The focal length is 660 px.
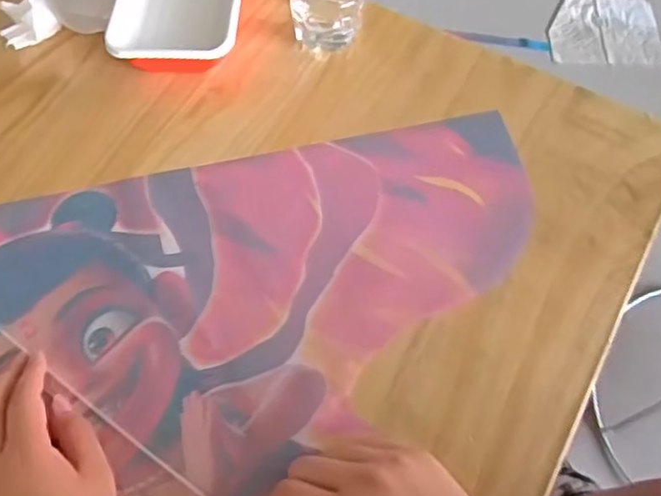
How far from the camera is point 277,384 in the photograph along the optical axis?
0.475 metres

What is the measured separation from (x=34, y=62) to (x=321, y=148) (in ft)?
0.939

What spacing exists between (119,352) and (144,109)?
0.215 metres

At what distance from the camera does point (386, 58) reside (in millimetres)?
593

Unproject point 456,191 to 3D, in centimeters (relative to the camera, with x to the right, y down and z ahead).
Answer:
(10.3, -4.9, 54.5)

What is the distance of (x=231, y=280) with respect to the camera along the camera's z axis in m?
0.504

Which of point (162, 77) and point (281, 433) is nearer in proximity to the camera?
point (281, 433)

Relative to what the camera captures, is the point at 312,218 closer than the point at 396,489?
No

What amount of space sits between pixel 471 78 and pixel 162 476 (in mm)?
407

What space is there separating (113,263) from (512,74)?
1.250 ft

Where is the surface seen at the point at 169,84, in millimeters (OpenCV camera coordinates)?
(-148, -150, 577)

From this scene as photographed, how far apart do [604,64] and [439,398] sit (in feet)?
3.052

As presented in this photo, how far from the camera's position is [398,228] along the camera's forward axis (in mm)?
527

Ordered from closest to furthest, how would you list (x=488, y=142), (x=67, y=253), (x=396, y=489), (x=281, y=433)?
(x=396, y=489), (x=281, y=433), (x=67, y=253), (x=488, y=142)

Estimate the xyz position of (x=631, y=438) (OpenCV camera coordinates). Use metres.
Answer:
(0.480, 0.298, 1.139)

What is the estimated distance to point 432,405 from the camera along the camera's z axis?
480 millimetres

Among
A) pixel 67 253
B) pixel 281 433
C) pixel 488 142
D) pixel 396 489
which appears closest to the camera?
pixel 396 489

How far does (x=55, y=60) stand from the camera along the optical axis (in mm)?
587

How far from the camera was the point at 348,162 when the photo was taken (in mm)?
553

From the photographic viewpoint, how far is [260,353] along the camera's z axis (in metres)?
0.483

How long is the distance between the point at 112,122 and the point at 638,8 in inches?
42.70

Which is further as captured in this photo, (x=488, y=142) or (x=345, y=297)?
(x=488, y=142)

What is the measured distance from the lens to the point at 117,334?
48.5cm
